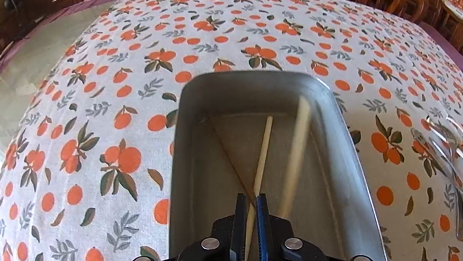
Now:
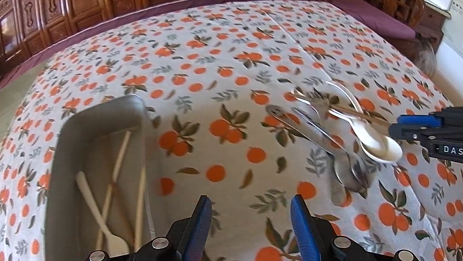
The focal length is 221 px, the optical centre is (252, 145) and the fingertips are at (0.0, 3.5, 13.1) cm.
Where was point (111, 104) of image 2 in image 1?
[268, 76]
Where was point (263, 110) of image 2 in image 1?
[410, 133]
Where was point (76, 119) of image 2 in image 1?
[208, 81]
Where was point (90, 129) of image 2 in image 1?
[214, 100]
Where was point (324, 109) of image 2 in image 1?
[455, 147]
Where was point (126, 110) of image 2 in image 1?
[287, 91]
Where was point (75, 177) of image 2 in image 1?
[188, 164]
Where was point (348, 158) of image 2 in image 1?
out of view
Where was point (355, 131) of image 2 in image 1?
out of view
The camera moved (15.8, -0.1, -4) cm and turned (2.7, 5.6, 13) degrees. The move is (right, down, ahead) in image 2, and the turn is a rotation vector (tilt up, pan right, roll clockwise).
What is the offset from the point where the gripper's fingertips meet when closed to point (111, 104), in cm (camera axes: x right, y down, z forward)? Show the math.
In image 1: (268, 76)
Lens distortion: too large to triangulate
Estimated depth ≈ 22.8 cm
Right of the camera ≈ -17.3 cm
Down from the camera ≈ -5.1 cm
Offset = (right, down, depth) - fingertips = (-17.3, -5.1, 22.8) - (0.0, 3.5, 13.1) = (-17.3, -8.6, 9.7) cm
Between the fingers? no
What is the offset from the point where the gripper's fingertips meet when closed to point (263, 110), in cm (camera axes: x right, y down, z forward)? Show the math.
In image 1: (410, 133)
Lens distortion: too large to triangulate
Estimated depth ≈ 29.0 cm
Right of the camera ≈ 1.6 cm
Down from the camera ≈ -4.7 cm
Offset = (right, down, depth) - fingertips = (1.6, -4.7, 29.0) - (0.0, 3.5, 13.1) = (1.6, -8.2, 15.9) cm
Between the fingers? no
